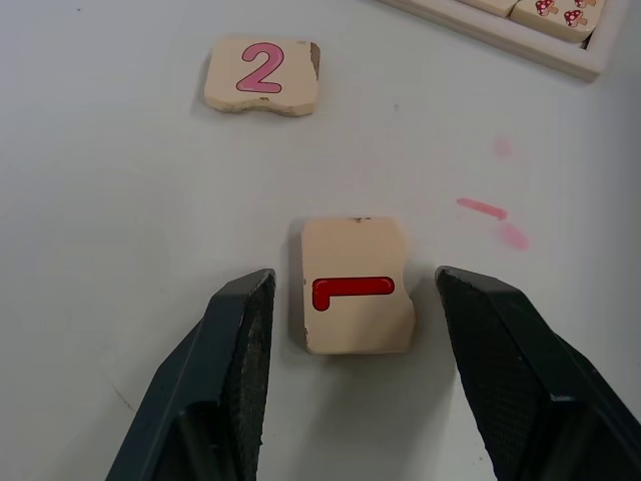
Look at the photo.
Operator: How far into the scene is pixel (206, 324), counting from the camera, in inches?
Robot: 2.7 inches
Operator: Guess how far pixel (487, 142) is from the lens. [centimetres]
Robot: 12.1 centimetres
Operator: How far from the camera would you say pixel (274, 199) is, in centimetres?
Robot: 11.1 centimetres
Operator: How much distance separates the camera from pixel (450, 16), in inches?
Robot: 5.4 inches
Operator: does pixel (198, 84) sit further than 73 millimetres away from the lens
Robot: yes
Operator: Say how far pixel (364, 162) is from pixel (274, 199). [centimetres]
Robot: 2.9 centimetres
